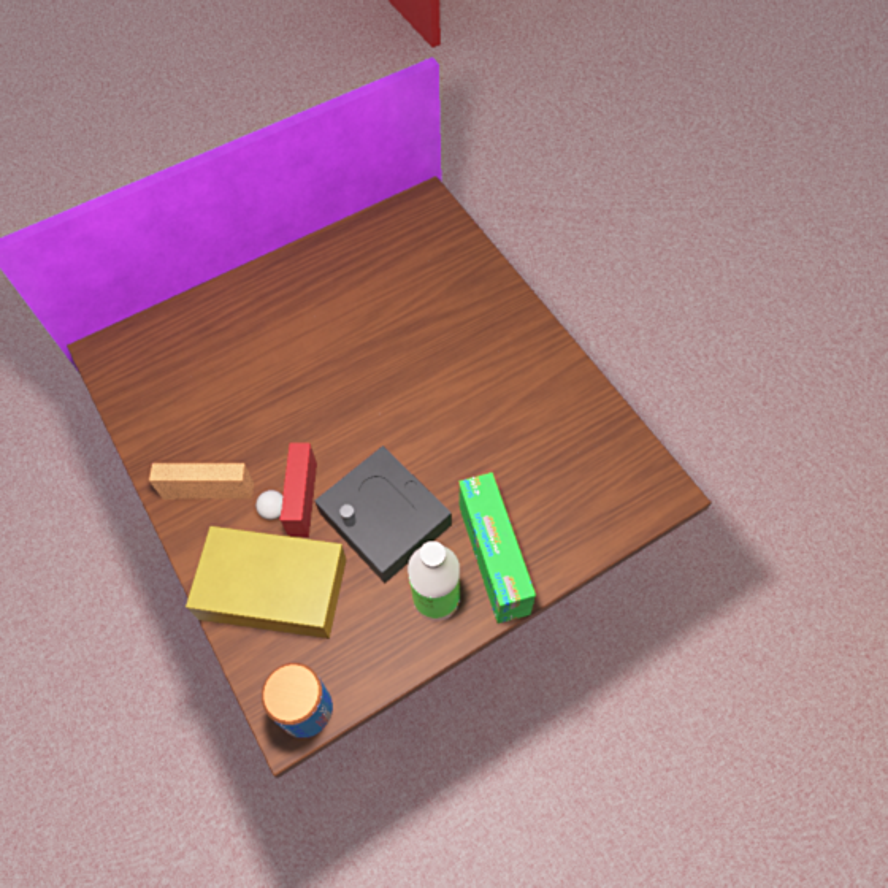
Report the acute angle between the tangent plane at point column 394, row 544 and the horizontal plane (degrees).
0 degrees

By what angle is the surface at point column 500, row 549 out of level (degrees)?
0 degrees

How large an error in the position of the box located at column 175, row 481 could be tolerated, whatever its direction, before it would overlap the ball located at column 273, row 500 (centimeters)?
1.9 centimetres

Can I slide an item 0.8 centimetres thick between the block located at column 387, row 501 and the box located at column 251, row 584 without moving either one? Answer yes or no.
Yes

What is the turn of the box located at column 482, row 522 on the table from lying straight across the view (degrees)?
74 degrees

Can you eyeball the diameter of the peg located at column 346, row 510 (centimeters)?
1.8 centimetres

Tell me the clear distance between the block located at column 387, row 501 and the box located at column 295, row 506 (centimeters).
1.1 centimetres

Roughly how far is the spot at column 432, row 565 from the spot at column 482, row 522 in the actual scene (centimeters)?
14.7 centimetres

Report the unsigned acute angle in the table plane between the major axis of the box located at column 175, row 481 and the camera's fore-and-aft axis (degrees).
88 degrees

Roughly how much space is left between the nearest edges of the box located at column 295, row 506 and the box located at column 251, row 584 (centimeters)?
2.1 centimetres

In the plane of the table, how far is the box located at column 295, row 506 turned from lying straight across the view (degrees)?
89 degrees

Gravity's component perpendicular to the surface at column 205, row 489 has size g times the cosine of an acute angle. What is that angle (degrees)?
90 degrees

